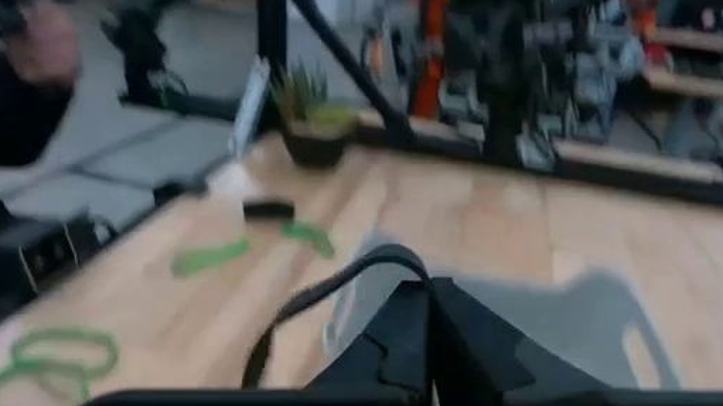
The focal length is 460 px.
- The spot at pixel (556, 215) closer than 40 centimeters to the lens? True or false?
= false
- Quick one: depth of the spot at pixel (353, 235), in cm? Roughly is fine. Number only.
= 49
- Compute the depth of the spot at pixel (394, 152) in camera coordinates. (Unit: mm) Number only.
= 705
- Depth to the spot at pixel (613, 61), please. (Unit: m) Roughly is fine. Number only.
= 1.89
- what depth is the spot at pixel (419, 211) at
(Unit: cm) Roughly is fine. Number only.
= 55
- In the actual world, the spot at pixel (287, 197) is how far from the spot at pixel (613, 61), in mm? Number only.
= 1857
